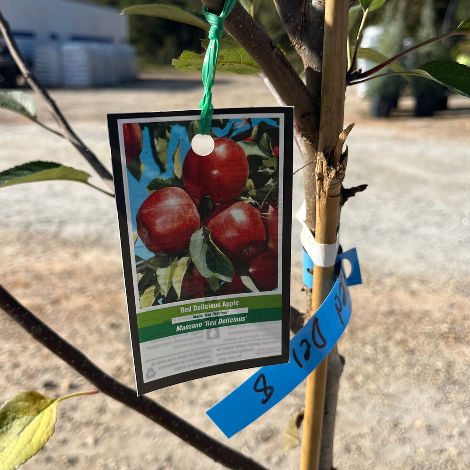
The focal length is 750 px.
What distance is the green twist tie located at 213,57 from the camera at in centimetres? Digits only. 39.1
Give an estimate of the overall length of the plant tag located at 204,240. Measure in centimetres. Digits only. 14.6
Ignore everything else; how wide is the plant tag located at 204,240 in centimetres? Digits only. 9.3
